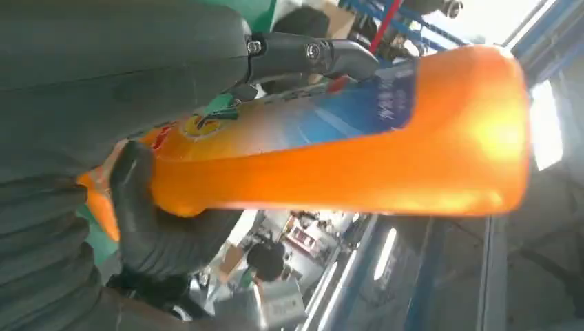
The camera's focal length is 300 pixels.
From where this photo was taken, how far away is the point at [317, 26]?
77.9cm
